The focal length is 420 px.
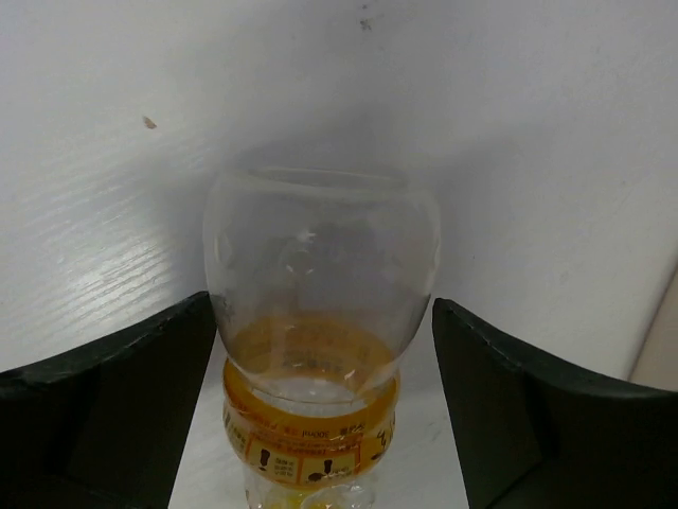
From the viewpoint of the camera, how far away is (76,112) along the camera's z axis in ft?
0.437

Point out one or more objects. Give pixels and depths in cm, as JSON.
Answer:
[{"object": "table", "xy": [509, 127], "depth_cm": 15.8}]

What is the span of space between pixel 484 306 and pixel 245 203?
10.5 cm

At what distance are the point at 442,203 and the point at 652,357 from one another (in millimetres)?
123

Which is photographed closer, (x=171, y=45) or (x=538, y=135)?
(x=171, y=45)

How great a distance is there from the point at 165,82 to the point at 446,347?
0.410ft

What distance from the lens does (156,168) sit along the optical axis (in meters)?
0.141

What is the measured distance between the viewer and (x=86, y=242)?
14.2cm

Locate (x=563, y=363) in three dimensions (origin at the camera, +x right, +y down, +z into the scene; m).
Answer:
(0.047, 0.022, 0.087)

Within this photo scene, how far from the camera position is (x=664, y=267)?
0.183 m

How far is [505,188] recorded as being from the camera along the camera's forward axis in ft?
0.535

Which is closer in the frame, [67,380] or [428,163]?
[67,380]

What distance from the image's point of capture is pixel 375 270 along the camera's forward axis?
0.527 feet

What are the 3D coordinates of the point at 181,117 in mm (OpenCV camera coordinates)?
(-53, -47, 138)

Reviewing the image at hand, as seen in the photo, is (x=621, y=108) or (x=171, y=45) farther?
(x=621, y=108)

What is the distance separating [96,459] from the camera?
8.0 centimetres

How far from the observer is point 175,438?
117 millimetres

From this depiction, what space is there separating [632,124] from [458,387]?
0.133 metres
